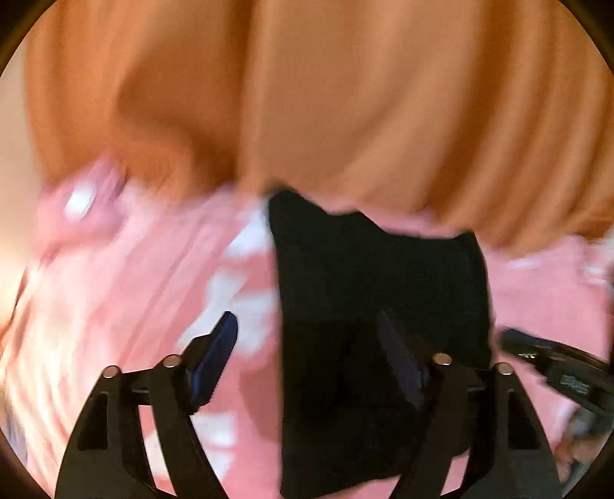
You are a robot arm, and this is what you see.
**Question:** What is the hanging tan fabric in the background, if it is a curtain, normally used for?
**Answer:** Covering a window or blocking light.

**Question:** Give the 3D distance separating point [152, 252] and the pink blanket at [153, 291]. (in millimeters) Leave out the unit.
**Answer:** 66

**Question:** Distance from camera: which is greater, point [249, 51] or the pink blanket at [153, 291]?
**Answer:** pink blanket at [153, 291]

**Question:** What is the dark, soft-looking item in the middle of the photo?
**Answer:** It is a piece of black cloth.

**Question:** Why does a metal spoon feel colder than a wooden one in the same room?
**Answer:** Metal conducts heat away from your hand faster than wood does.

**Question:** Point [241, 296] from point [408, 138], distance, in millimeters? Leave out the unit.
**Answer:** 296

**Question:** Say the depth of point [379, 152]. (in millimeters) Leave out the unit.
**Answer:** 295

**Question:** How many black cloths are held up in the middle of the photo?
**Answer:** There is one.

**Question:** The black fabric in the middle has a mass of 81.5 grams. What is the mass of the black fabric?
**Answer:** 81.5 grams.

